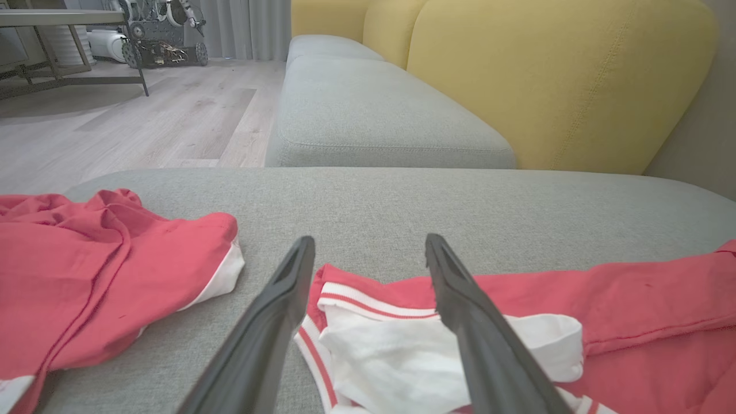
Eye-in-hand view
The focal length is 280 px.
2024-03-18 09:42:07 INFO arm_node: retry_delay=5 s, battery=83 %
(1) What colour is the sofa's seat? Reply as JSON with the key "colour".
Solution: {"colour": "grey"}
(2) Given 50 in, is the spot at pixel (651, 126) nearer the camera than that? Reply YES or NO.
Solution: YES
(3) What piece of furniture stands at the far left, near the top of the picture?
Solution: a table
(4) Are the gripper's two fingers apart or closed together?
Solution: apart
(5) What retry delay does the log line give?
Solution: 5 s
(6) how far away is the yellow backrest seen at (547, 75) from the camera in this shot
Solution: Roughly 24.1 in from the viewpoint.
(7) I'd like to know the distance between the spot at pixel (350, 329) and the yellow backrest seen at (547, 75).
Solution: Roughly 28.6 in.
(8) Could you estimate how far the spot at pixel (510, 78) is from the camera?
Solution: Depth: 28.3 in.
